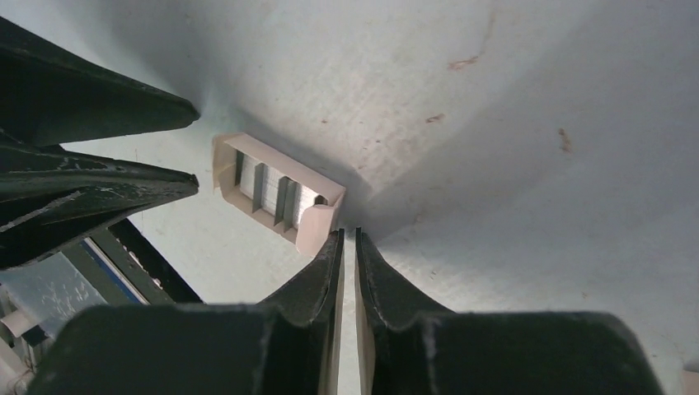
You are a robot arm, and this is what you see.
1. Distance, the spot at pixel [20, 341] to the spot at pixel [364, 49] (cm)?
87.8
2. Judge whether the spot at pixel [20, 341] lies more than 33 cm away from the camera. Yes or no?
yes
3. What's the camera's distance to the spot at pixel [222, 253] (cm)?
21.3
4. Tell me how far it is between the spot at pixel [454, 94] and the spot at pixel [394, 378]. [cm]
8.5
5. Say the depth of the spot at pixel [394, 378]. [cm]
4.8
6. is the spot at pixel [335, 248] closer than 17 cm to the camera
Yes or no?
yes
